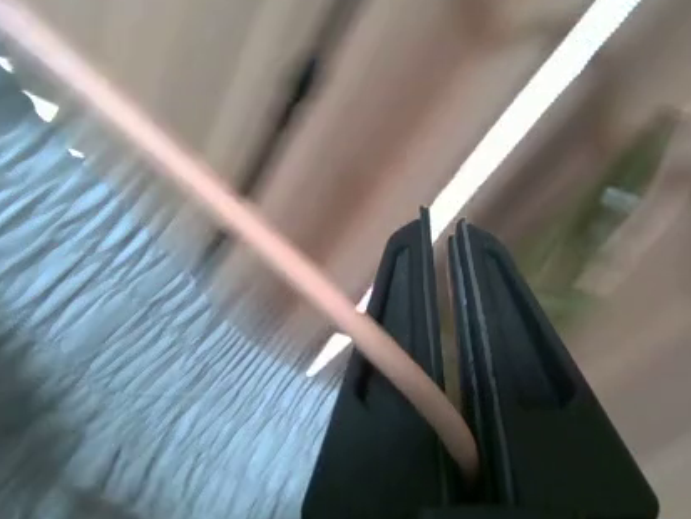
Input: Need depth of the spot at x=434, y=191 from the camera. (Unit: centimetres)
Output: 66.6 centimeters
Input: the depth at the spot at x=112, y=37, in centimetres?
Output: 97.8 centimeters
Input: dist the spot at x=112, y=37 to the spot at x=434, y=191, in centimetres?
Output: 66.5 centimeters
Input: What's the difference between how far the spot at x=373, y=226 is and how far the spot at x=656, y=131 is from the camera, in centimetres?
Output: 30.1 centimeters
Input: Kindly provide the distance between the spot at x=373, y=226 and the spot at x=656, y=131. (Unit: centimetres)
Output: 38.7 centimeters
